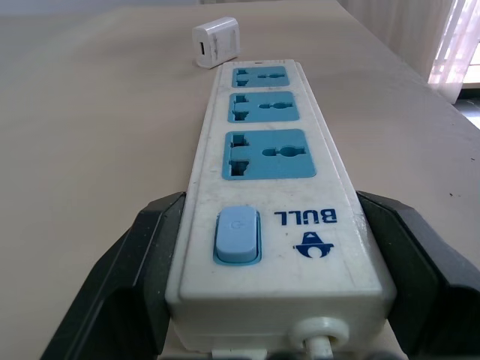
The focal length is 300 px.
Would the lens need a longer focus distance for the blue switch seen at x=237, y=240 than for the small white charger seen at x=215, y=37?
a) no
b) yes
a
After a quarter turn clockwise of the image, which of the blue switch seen at x=237, y=240 or the small white charger seen at x=215, y=37 lies closer to the left edge?
a) the blue switch
b) the small white charger
a
If the small white charger seen at x=215, y=37 is ranked as less distant from the camera than the blue switch seen at x=237, y=240, is that ranking correct or wrong?
a) correct
b) wrong
b
